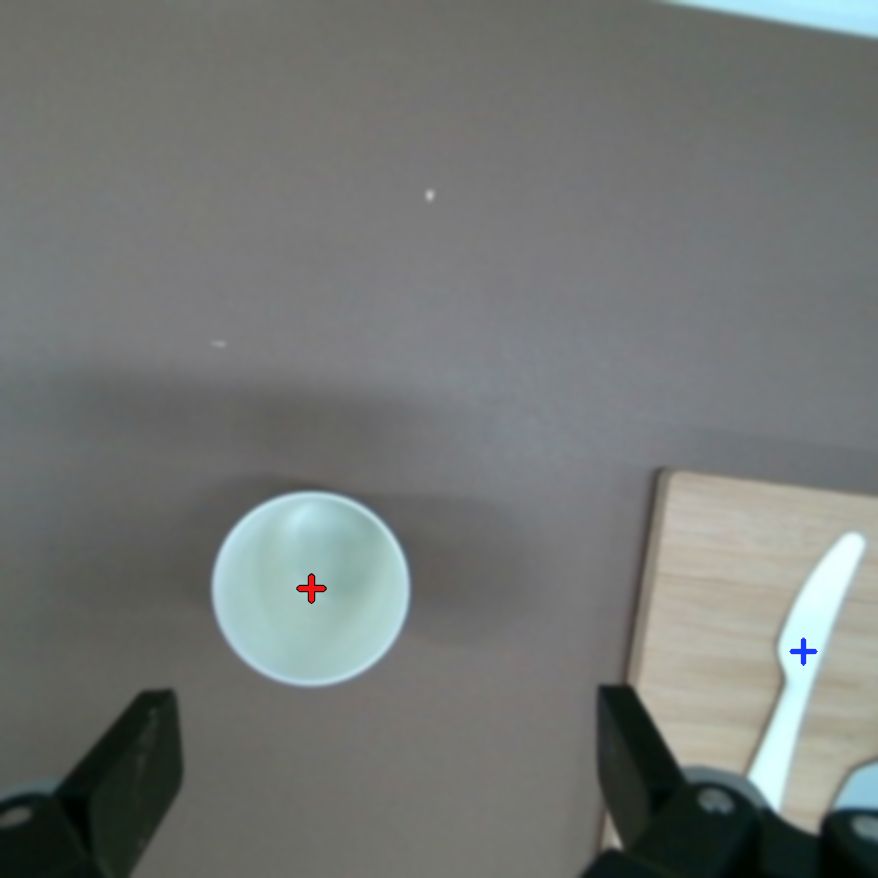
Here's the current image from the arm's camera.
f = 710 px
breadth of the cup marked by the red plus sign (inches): 3.2
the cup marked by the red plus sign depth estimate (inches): 13.9
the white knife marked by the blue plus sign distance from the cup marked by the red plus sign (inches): 9.7
